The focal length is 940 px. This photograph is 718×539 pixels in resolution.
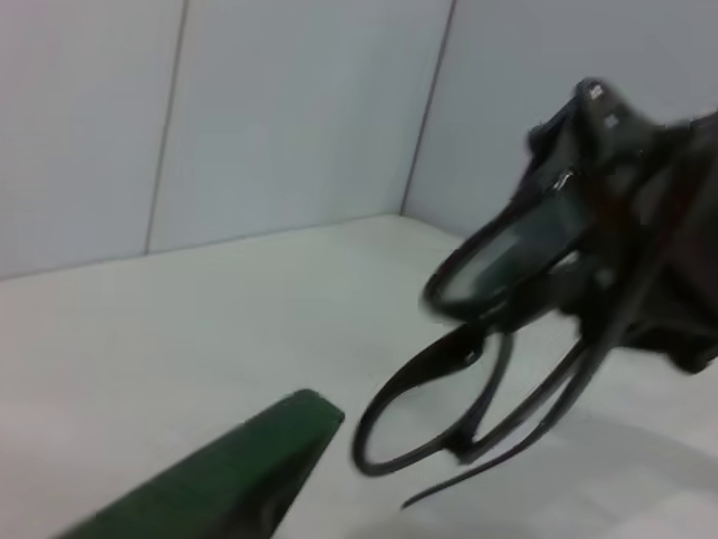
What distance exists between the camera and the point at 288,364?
0.520 meters

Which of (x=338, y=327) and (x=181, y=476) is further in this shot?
(x=338, y=327)

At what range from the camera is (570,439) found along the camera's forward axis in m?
0.518

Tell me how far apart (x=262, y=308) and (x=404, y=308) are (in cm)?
12.1

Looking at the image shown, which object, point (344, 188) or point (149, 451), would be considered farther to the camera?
point (344, 188)

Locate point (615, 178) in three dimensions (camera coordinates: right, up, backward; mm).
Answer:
(82, 29, -306)

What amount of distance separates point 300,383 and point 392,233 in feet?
1.313

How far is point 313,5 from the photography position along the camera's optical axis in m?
0.706

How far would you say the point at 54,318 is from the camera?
49.9cm

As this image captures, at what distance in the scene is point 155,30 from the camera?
0.568m

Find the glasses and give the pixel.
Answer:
(499, 361)

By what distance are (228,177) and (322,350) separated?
190 mm

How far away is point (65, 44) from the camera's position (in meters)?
0.512

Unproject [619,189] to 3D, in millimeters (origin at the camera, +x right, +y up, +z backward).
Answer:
(83, 25, -306)

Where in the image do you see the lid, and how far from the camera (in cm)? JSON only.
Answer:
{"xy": [158, 532], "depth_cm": 21.0}

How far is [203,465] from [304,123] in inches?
21.30

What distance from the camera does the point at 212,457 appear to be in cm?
24.0

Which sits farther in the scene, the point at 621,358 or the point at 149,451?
the point at 621,358

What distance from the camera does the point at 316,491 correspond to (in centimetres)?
39.6
